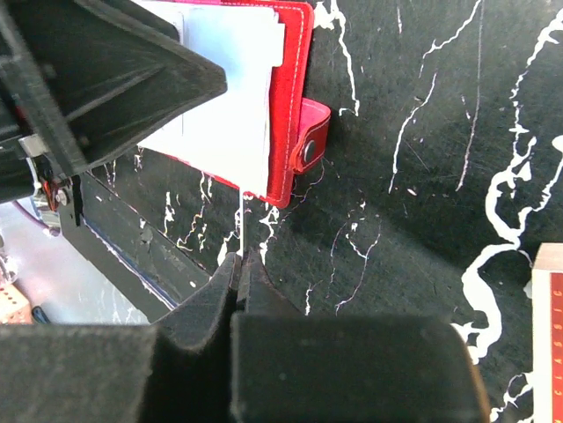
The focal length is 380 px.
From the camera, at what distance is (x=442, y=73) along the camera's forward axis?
0.499 ft

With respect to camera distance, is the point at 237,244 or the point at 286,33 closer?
the point at 286,33

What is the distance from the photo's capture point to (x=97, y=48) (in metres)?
0.142

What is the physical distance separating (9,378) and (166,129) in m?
0.244

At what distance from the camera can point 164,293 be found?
35.5cm

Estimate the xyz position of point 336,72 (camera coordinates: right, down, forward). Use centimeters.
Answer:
(2.5, -6.4, 17.9)

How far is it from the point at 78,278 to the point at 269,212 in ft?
1.249

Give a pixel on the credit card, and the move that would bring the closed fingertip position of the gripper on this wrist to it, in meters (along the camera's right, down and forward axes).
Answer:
(242, 220), offset (-0.011, -0.013, 0.103)

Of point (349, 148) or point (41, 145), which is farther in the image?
point (349, 148)

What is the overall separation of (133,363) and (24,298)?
2.841ft

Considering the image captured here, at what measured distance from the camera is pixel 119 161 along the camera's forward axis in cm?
33.0

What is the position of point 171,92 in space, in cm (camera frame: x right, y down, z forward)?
(-5.0, -5.3, 17.0)

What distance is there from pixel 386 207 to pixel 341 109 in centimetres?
5.1

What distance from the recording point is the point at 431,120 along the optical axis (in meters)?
0.160

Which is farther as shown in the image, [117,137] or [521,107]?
[117,137]

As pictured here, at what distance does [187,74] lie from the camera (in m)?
0.169

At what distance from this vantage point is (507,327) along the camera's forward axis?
0.548 ft

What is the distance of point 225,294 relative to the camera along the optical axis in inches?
3.80

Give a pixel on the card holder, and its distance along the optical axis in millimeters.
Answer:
[295, 97], 189 millimeters
